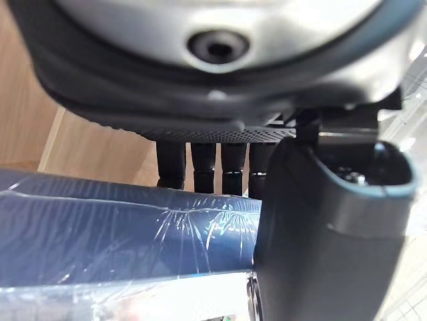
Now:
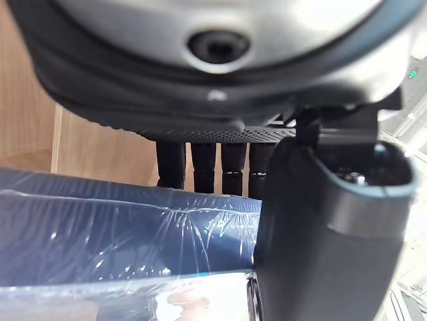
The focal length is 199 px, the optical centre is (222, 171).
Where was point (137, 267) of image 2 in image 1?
moved
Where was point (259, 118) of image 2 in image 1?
on the gripper
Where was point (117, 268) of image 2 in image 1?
moved
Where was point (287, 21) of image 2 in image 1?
moved
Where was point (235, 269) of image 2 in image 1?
moved
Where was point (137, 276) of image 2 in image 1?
moved
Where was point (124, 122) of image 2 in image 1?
on the gripper
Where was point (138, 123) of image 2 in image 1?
on the gripper
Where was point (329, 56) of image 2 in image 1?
on the gripper
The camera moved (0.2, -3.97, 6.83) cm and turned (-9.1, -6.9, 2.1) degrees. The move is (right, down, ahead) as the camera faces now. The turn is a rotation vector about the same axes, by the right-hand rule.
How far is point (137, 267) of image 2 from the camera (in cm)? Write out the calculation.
In image 1: it moved, so can't triangulate
Estimated depth ≈ 7.2 cm
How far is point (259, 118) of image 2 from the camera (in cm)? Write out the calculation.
In image 1: it moves with the camera, so can't triangulate
Estimated depth ≈ 6.1 cm
